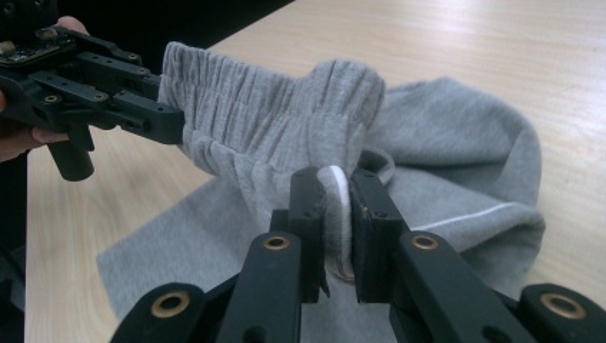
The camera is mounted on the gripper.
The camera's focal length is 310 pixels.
Locate the garment and estimate the distance from the camera (centimetres). Write not visible for anything that's not in the picture.
(279, 122), 15.8 cm

Kindly provide the distance between the spot at pixel (389, 35) and the spot at pixel (30, 240). Answer in centimetres. Just the number.
45.4

